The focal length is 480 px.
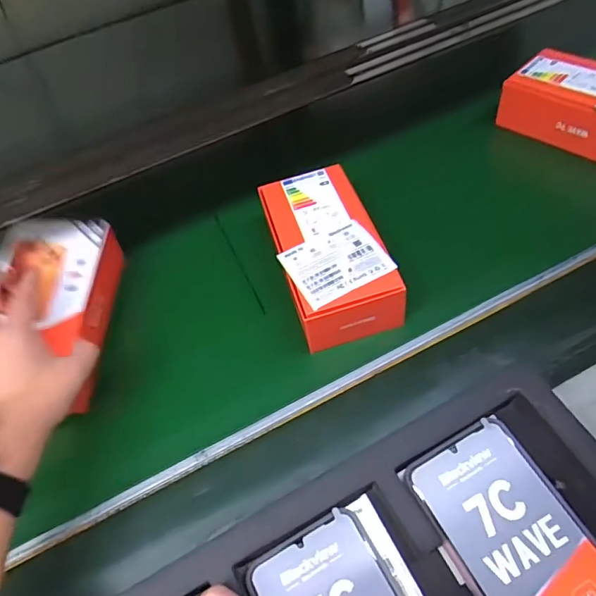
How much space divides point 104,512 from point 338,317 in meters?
0.247

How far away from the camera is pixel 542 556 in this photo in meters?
0.285

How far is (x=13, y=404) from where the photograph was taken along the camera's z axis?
330mm

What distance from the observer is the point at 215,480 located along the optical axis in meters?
0.388

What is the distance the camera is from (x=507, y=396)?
32.9 centimetres

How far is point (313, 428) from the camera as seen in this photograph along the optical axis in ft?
1.310

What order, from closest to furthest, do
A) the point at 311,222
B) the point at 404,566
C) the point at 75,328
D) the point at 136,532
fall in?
the point at 404,566 < the point at 136,532 < the point at 75,328 < the point at 311,222

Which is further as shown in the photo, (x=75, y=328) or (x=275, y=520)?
(x=75, y=328)

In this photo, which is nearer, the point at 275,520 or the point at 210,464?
the point at 275,520

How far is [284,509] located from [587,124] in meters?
0.542

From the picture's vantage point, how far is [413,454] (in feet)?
1.037

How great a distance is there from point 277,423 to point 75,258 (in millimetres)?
248

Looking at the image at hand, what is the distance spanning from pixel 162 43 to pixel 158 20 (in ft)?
0.168

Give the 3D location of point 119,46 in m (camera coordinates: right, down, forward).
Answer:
(-0.453, -0.639, 1.224)

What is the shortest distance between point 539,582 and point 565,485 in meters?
0.069

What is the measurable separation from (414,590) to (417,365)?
0.601 ft

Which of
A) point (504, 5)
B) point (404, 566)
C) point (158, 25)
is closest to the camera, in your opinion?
point (404, 566)

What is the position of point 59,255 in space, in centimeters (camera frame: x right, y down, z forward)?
(-22.9, -4.1, 46.4)

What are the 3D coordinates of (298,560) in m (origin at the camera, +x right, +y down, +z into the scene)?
(0.000, 0.161, 0.296)

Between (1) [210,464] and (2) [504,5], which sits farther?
(2) [504,5]

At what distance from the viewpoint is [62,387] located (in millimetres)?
355

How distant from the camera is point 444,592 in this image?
0.292 metres

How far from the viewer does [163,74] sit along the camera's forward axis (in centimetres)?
125.6
